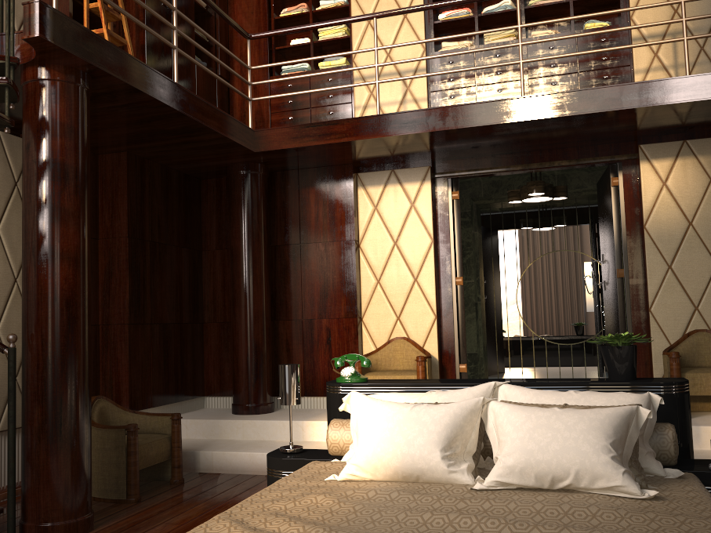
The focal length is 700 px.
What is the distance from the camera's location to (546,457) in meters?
2.19

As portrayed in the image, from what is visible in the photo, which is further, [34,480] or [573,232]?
[573,232]

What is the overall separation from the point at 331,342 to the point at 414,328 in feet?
2.15

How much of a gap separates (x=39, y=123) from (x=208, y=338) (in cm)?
284

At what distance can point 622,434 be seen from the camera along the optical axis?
7.38 ft

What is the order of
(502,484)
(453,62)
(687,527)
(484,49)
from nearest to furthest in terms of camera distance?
(687,527) → (502,484) → (484,49) → (453,62)

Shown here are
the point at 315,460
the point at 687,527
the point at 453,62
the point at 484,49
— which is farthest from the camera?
the point at 453,62

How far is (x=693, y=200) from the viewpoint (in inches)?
192

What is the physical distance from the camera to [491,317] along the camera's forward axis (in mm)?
7097

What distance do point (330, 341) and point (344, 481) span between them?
10.0 ft

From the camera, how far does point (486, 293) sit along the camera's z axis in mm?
7133

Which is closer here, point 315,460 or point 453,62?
point 315,460

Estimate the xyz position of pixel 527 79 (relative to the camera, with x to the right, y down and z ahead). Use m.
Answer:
(1.31, -1.42, 5.33)

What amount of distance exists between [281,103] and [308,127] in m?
1.08

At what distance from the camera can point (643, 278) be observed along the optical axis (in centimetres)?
506

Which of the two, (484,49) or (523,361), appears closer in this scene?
(484,49)

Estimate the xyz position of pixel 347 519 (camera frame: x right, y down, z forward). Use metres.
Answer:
(-0.02, 0.72, 1.97)

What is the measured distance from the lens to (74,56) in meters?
3.19

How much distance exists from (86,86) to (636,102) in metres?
3.19

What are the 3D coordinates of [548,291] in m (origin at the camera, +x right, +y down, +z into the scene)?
(1.92, 0.25, 6.96)

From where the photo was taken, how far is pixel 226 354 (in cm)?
571

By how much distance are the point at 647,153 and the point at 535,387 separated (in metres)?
2.76

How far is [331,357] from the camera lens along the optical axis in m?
5.45
